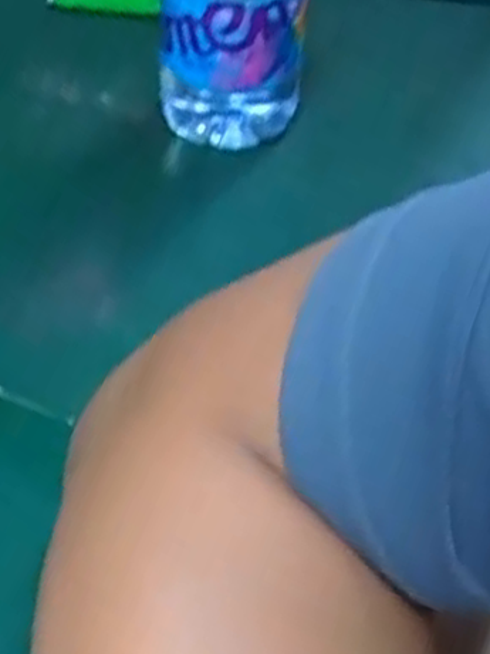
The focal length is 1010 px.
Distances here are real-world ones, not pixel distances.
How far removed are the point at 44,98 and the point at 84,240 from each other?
107 mm

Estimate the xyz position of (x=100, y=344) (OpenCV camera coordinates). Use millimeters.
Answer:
(-56, 7, 387)

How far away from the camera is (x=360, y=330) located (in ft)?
0.77

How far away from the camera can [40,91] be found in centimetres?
51.2

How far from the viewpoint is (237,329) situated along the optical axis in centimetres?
25.9

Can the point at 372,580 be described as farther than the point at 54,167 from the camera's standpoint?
No

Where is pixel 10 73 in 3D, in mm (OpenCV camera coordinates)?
(-125, -135, 523)

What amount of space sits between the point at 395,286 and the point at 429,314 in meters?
0.02

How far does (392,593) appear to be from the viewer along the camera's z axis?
0.24m

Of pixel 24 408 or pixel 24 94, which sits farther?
pixel 24 94

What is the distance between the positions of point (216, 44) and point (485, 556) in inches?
11.33

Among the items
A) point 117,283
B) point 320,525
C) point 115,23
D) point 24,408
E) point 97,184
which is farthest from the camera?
point 115,23

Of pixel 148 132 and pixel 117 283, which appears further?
pixel 148 132

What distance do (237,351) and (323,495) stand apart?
4.4cm

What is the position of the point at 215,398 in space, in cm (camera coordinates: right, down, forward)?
(-0.7, 1.7, 24.5)

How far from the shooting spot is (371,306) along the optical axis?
0.788 ft

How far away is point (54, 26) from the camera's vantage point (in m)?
0.55

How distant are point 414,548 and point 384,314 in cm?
5.2

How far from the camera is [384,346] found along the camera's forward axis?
229 mm

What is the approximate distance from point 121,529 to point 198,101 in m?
0.28

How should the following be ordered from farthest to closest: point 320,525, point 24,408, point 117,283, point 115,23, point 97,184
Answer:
point 115,23 > point 97,184 > point 117,283 > point 24,408 > point 320,525

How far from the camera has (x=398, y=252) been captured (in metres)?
0.25

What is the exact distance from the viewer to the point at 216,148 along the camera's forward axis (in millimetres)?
498
